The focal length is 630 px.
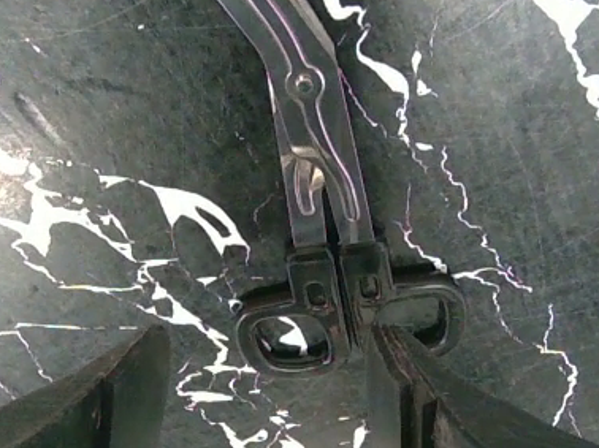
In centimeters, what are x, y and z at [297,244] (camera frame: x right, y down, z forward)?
(-0.1, 0.5, 15.4)

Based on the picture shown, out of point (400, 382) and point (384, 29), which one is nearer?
point (400, 382)

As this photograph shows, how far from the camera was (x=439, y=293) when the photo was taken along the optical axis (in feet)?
0.534

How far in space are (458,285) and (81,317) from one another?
10.3 centimetres

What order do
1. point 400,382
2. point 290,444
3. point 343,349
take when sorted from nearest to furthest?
point 400,382 < point 343,349 < point 290,444

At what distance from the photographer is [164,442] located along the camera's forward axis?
207 mm

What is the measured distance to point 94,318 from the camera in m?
0.170

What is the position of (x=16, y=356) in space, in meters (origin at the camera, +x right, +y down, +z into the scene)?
(-0.083, 0.039, 0.179)

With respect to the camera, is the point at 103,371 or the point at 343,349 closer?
the point at 103,371

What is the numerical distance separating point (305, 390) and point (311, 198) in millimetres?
74

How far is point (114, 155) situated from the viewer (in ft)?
0.456

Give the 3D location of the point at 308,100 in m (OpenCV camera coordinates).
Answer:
(0.002, -0.025, 0.131)

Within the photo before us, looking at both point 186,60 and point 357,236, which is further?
point 357,236

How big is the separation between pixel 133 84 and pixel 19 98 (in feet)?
0.079

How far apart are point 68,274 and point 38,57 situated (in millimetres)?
58

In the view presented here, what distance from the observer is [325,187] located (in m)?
0.143

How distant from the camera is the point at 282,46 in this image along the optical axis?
0.407ft

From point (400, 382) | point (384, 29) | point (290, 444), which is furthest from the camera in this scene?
point (290, 444)

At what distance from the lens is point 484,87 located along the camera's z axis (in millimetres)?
131

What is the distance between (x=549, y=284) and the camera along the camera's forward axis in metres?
0.166

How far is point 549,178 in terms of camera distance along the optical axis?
0.477 feet

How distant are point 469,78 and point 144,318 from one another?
10.4 centimetres

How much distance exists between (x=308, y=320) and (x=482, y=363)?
0.187 feet
